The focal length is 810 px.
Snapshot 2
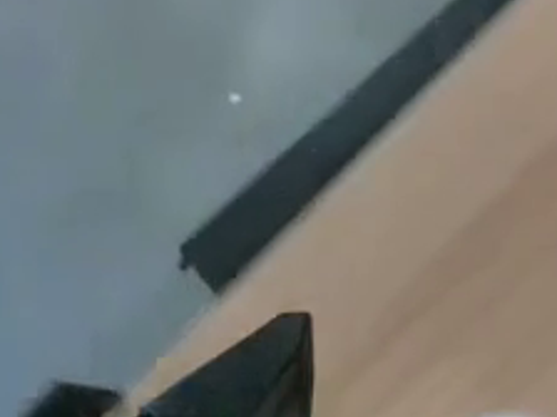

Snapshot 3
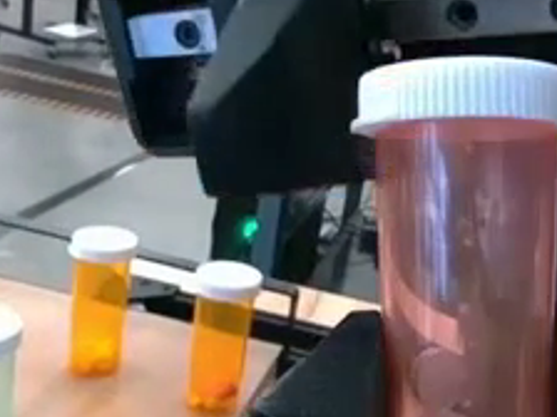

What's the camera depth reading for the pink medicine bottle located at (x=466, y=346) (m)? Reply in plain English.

That's 0.09m.

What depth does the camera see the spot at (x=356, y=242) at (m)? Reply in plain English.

Its depth is about 2.74m.

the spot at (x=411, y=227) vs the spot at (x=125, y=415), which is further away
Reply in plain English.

The spot at (x=125, y=415) is further away.

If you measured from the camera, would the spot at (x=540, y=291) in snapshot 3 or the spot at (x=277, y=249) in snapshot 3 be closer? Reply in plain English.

The spot at (x=540, y=291) in snapshot 3 is closer to the camera.

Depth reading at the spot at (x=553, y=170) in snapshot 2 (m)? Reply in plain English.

Estimated at 0.19m.

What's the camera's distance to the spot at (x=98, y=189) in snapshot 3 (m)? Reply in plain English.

3.49m from the camera.

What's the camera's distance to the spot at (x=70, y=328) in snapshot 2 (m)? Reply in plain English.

It's roughly 1.32m from the lens.

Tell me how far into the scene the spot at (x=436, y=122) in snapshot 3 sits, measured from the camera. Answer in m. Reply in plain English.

Around 0.09m.

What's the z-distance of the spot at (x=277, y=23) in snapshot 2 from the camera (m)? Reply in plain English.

About 1.36m.

